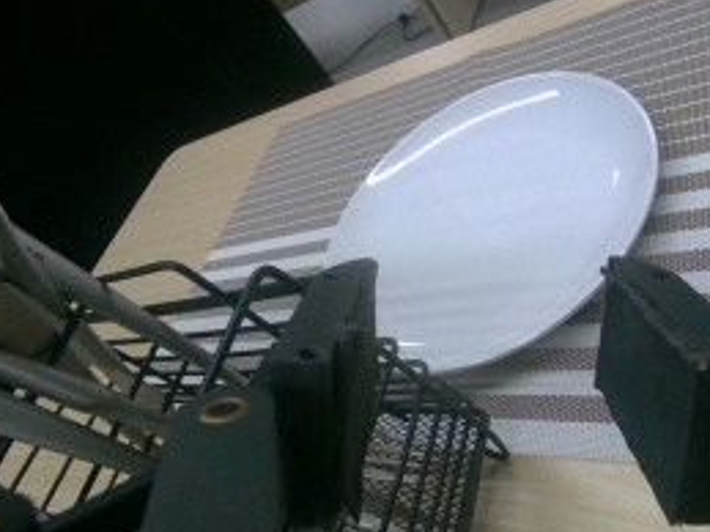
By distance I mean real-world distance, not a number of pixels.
distance point (472,259) to point (61,464): 35.4 cm
depth at point (651,20): 34.2 cm
camera depth of point (61,464): 47.2 cm
range to point (681,179): 26.2 cm
